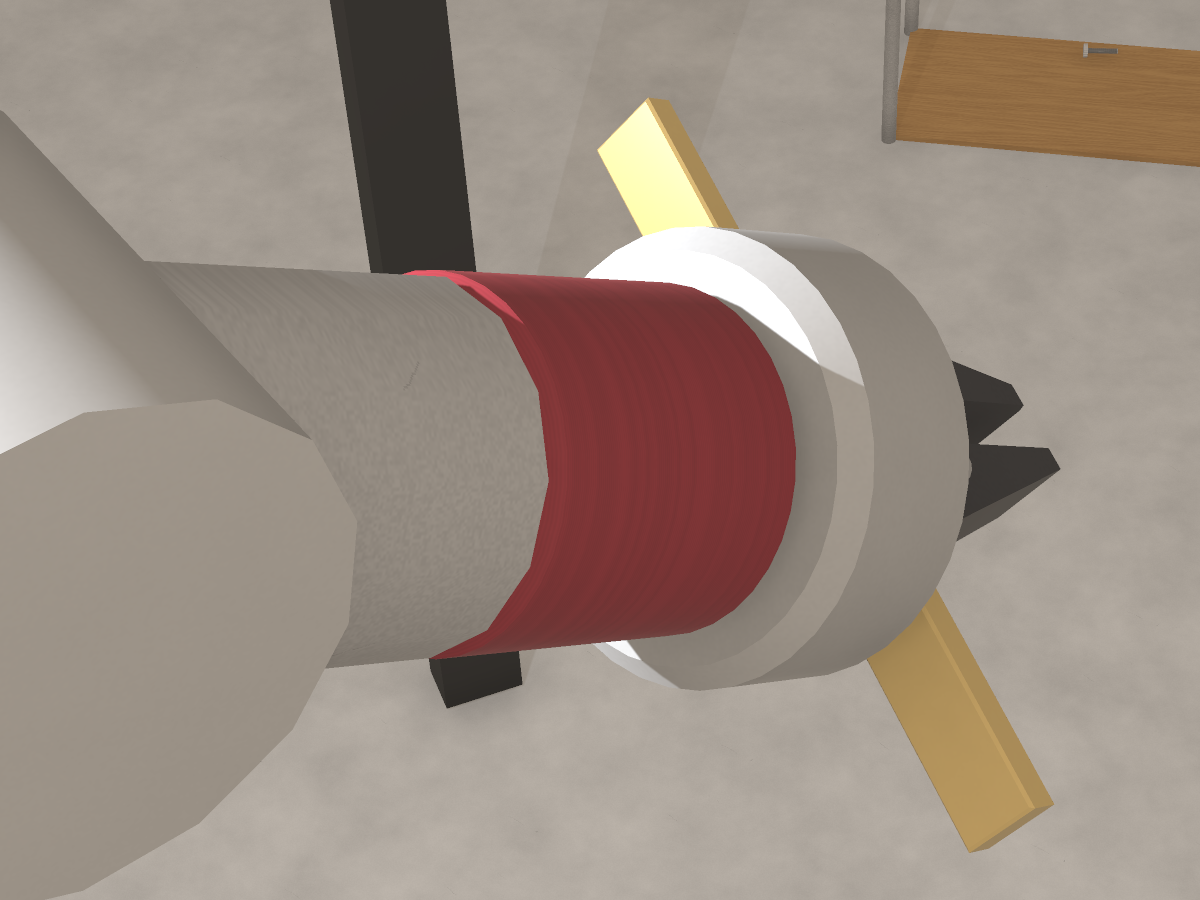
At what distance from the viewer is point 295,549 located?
264 millimetres

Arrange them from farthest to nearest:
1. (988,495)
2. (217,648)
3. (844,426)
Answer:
(988,495) > (844,426) > (217,648)

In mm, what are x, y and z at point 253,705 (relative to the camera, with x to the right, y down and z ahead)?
(-37, 27, 274)

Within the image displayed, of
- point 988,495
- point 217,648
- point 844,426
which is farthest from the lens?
point 988,495

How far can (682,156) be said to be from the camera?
0.40 m

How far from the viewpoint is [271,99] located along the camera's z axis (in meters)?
2.29

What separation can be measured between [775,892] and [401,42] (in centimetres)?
61.5

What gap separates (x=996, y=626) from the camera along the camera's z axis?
180.8cm

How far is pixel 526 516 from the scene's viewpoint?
31.0 centimetres

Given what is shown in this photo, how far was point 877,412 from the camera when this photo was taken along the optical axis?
34.7cm

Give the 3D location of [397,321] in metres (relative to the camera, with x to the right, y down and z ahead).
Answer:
(-0.024, -0.015, 0.302)

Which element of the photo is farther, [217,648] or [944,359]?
[944,359]

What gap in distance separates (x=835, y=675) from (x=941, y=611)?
1.42 metres

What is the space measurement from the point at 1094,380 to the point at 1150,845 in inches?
17.36

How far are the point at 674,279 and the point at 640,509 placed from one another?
5.2 centimetres

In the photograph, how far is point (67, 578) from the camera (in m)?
0.25

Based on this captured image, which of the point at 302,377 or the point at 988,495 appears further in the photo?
the point at 988,495

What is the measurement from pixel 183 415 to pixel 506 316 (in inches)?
3.20

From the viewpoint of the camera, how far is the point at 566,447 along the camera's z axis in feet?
1.03

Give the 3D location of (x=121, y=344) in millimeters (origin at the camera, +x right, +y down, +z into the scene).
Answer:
(-46, -10, 248)

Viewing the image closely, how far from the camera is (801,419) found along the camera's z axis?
34.9 cm

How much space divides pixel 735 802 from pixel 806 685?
112mm

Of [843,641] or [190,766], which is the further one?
[843,641]
